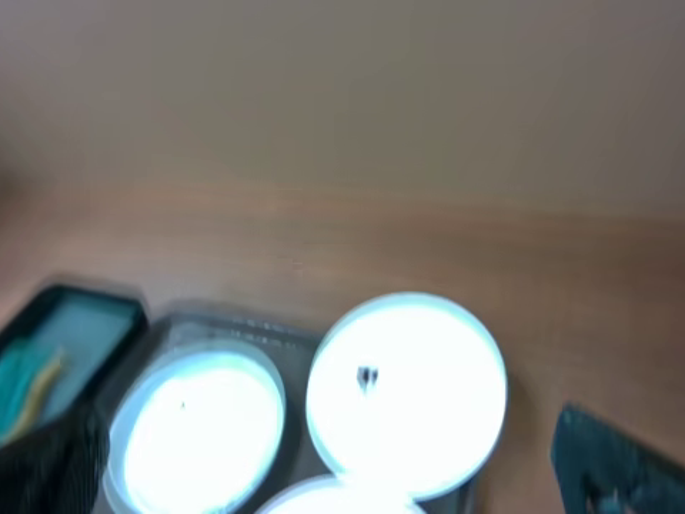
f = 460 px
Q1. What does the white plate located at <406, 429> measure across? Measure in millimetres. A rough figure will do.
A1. 185 mm.

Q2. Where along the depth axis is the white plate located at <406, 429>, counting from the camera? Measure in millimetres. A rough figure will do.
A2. 432 mm.

